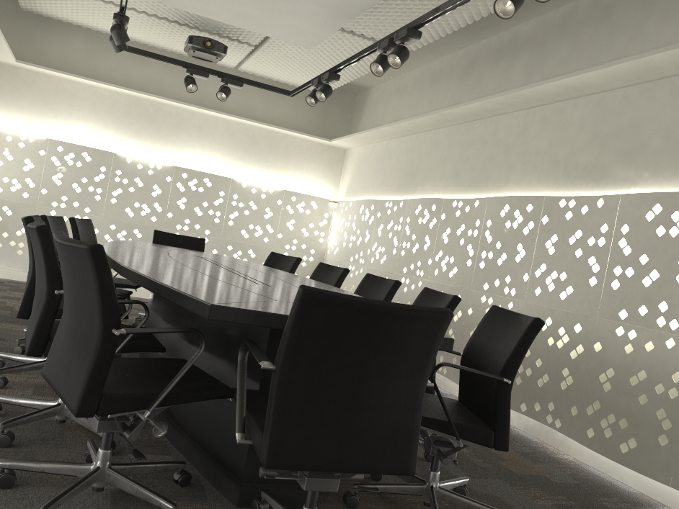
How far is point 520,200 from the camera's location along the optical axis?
4.05 metres

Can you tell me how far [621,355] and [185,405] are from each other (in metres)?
2.10

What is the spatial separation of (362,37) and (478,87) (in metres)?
0.97

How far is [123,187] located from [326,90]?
282cm

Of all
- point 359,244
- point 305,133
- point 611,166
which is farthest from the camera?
point 305,133

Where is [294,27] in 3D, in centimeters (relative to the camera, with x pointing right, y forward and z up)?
(-28, 394, 139)

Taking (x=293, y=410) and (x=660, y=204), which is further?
(x=660, y=204)

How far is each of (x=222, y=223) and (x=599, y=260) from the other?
4285 mm

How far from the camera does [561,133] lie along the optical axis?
12.9 ft

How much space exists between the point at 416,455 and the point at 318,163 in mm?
5817

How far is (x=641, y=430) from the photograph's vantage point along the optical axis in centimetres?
294

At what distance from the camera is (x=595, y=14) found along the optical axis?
3840mm

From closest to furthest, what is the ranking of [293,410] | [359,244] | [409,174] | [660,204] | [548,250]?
[293,410]
[660,204]
[548,250]
[409,174]
[359,244]

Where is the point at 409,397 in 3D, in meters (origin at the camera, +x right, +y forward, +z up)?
(0.18, 1.65, -0.37)

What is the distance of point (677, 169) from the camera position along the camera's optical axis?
311 centimetres

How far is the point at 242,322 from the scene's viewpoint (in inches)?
65.2

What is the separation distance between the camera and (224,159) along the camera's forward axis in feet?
22.5

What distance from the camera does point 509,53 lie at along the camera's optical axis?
4616 mm

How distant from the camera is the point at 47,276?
214 cm

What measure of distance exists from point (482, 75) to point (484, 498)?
338 cm

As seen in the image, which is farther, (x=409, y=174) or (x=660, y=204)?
(x=409, y=174)

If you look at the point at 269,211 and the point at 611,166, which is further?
the point at 269,211

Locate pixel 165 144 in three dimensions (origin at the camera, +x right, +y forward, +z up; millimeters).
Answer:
(-1803, 6626, 1142)
